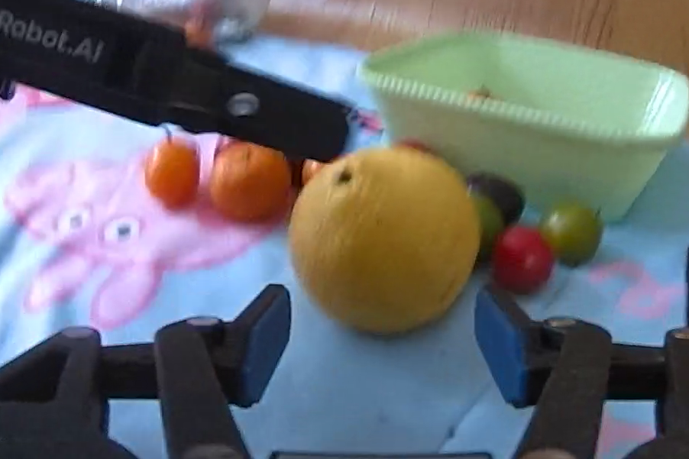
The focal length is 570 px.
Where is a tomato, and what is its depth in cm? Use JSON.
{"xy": [523, 259], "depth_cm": 20.2}
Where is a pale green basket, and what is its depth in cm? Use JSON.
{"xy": [583, 149], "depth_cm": 23.2}
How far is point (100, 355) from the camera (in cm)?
7.7
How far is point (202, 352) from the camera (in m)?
0.085
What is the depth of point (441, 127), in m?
0.265
